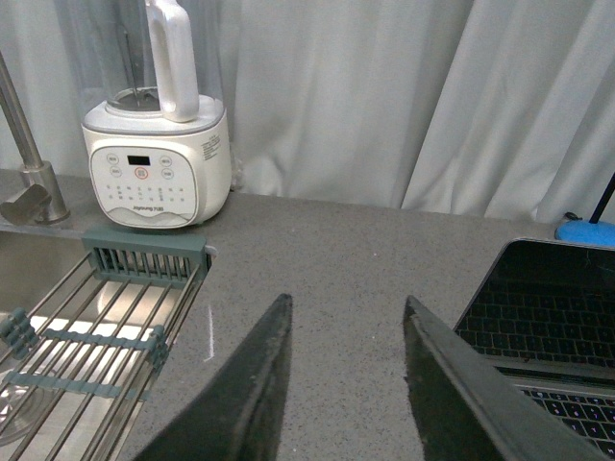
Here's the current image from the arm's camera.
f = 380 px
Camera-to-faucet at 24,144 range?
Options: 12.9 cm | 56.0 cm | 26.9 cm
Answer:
56.0 cm
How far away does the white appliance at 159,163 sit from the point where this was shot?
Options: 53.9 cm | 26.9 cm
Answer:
53.9 cm
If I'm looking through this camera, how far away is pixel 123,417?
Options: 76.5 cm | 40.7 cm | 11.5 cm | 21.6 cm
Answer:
40.7 cm
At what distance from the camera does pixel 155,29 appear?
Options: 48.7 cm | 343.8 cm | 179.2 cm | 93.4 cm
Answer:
48.7 cm
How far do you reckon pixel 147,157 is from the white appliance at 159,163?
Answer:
1.7 cm.
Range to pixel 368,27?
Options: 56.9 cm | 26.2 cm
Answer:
56.9 cm
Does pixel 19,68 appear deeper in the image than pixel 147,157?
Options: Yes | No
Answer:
Yes
